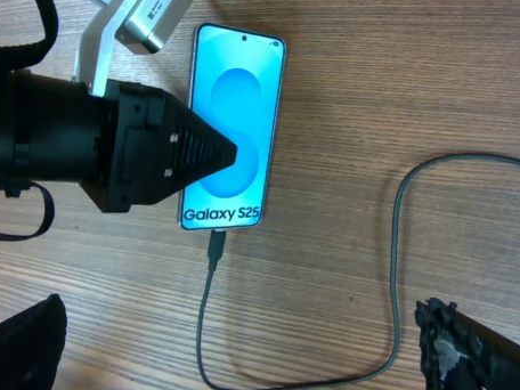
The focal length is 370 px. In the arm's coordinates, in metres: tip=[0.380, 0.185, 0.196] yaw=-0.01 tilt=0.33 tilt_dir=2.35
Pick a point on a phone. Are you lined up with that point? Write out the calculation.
Phone: pixel (238, 63)
Where the gripper would land: (307, 178)
Gap right in the picture ≈ -0.049 m
Gap up in the picture ≈ 0.085 m
Picture right, in the arm's axes = (cos(yaw), sin(yaw)) = (cos(-0.01), sin(-0.01)) = (1.000, -0.010)
Picture up, in the arm's axes = (-sin(yaw), cos(yaw)) = (0.010, 1.000)
Move = gap right × picture right + gap up × picture up = -0.049 × (1.000, -0.010) + 0.085 × (0.010, 1.000) = (-0.048, 0.085) m
Target = tip + move = (0.380, 0.185) + (-0.048, 0.085) = (0.332, 0.270) m
Distance to move = √((-0.048)² + 0.085²) = 0.098 m
Lined up (within 0.02 m)? 0.098 ≥ 0.02, so no
